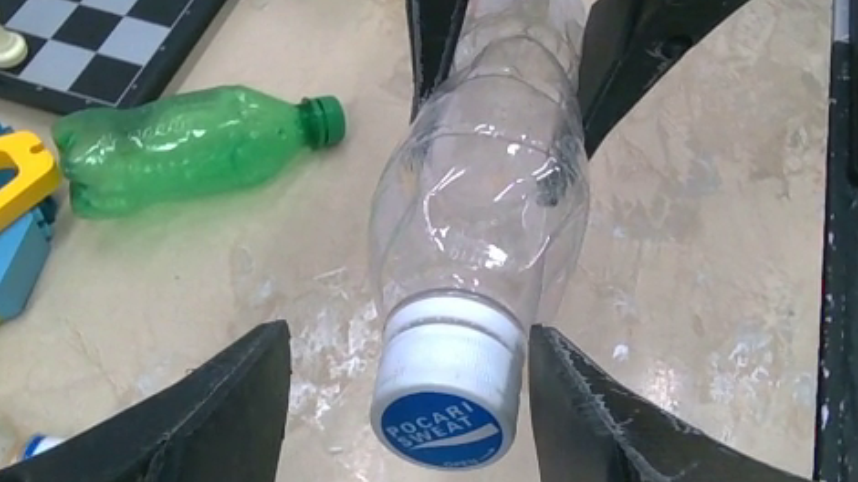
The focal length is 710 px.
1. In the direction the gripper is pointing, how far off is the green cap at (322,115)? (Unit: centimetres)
25.9 cm
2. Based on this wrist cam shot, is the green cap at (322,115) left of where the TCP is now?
Yes
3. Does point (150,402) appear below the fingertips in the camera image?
Yes
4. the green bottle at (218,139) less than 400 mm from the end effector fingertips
Yes
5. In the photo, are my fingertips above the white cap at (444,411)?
Yes
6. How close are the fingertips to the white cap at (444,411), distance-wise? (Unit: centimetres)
1.8 cm
